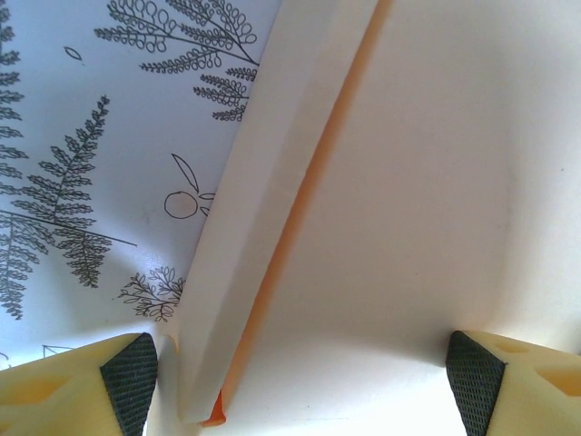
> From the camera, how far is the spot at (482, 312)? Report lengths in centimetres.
11.7 cm.
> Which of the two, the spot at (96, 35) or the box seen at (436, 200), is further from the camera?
The box seen at (436, 200).
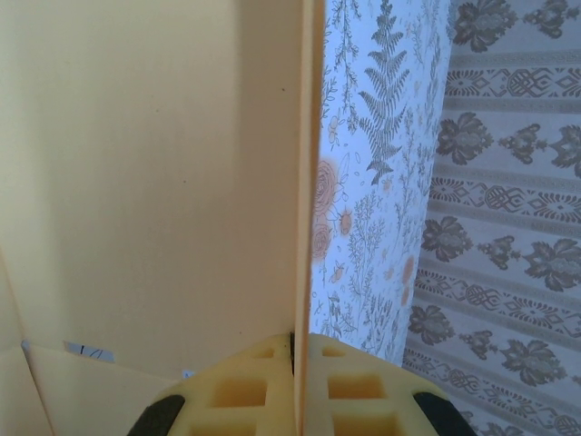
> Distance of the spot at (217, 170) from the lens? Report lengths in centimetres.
8.8 cm.
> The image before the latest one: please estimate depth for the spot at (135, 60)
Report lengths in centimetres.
7.8 cm.
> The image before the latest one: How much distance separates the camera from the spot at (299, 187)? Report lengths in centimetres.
8.5 cm.
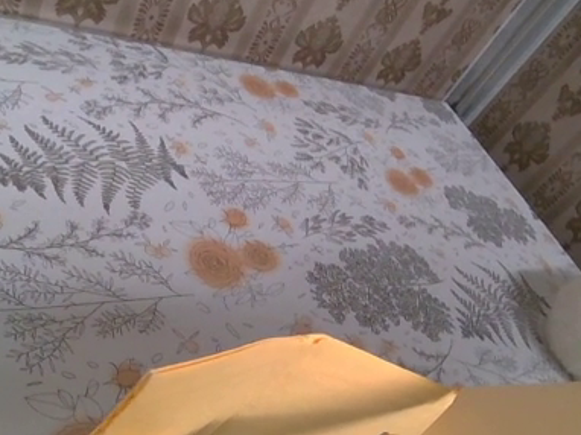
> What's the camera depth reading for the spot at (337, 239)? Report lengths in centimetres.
51.7 cm.
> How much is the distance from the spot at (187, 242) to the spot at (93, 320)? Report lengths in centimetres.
10.3 cm.
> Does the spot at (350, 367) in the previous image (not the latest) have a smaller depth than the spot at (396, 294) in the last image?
Yes.
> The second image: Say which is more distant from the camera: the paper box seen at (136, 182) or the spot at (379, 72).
The spot at (379, 72).
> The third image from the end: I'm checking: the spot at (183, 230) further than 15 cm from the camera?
No.
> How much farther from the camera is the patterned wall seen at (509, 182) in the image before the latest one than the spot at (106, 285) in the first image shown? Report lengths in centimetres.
35.3 cm.
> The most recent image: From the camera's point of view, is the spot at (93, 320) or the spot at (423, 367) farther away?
The spot at (423, 367).
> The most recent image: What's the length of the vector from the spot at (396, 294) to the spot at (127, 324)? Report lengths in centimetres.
24.3 cm.
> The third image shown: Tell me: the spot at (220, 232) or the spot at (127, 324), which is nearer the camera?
The spot at (127, 324).
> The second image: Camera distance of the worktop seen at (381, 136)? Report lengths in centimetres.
32.2 cm.
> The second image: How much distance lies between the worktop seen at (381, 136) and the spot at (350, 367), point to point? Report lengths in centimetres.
27.9 cm.
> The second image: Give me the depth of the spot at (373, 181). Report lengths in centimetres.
32.6 cm.
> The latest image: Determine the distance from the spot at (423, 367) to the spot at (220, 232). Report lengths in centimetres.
18.8 cm.
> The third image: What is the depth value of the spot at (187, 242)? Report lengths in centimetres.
42.5 cm.
